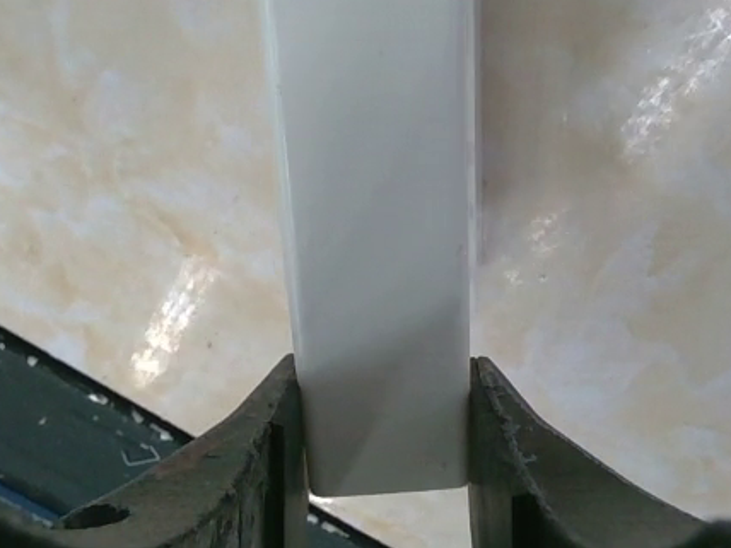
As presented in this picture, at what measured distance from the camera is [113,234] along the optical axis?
205 millimetres

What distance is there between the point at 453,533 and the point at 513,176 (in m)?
0.13

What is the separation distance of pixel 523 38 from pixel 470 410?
8.1cm

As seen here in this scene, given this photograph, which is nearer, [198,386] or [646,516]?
[646,516]

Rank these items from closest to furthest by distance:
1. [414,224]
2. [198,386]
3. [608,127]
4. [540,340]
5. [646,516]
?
1. [646,516]
2. [414,224]
3. [608,127]
4. [540,340]
5. [198,386]

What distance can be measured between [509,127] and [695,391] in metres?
0.09

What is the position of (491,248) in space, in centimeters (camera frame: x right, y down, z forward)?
(3.2, -0.6, 18.4)

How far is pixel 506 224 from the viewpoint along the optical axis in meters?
0.18

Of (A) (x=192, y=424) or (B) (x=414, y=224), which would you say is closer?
(B) (x=414, y=224)

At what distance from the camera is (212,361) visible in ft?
0.73

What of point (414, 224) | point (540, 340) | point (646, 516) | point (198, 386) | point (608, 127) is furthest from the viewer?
point (198, 386)

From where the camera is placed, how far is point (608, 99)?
0.16 m

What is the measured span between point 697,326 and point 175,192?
139 millimetres

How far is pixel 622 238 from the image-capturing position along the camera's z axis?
0.575 feet

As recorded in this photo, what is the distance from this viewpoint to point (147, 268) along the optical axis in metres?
0.21

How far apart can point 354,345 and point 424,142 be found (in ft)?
0.11

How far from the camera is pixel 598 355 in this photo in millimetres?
194

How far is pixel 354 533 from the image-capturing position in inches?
9.75

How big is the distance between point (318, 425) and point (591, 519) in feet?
0.20

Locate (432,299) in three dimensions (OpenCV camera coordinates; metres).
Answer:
(0.011, 0.004, 0.113)

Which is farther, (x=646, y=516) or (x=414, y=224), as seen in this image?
(x=414, y=224)

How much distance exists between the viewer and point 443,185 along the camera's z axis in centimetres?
10.5

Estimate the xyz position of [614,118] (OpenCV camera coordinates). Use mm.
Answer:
(56, -35, 161)
